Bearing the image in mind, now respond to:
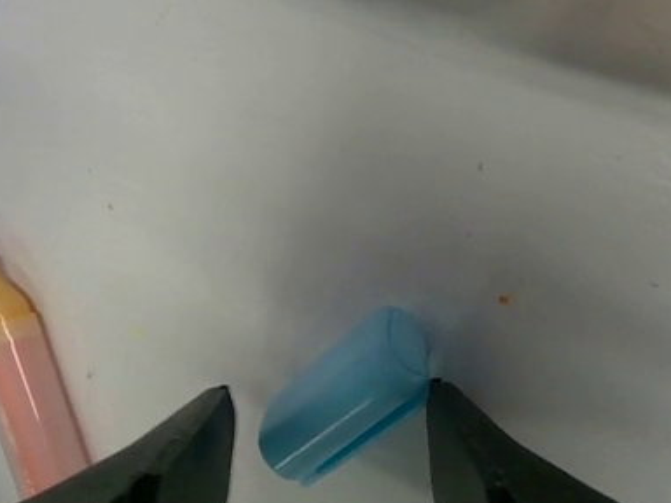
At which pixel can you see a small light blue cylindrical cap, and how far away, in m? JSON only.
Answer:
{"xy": [343, 416], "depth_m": 0.140}

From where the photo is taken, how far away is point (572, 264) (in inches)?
5.23

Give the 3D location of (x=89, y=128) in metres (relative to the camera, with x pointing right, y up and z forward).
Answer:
(-0.063, 0.031, 0.183)

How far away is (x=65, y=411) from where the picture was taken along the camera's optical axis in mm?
196

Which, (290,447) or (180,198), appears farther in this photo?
(180,198)

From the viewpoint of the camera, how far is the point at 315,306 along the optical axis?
159 mm

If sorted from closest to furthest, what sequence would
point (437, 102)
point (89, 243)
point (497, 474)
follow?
point (497, 474)
point (437, 102)
point (89, 243)

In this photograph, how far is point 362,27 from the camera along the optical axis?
0.15 m

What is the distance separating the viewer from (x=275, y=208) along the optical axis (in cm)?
16.1

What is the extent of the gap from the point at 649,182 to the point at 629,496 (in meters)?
0.06

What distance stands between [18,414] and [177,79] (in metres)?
0.10

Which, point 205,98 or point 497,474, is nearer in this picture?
point 497,474

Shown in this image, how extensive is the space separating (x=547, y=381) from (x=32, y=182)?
0.15 m

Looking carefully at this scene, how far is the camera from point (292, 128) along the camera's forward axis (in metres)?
0.16

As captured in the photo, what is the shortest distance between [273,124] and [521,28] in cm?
5.7

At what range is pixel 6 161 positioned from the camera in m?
0.20

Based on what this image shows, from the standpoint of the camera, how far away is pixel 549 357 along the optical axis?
13.7 centimetres

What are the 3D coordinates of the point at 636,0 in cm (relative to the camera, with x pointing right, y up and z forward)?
(5.3, 4.4, 12.3)
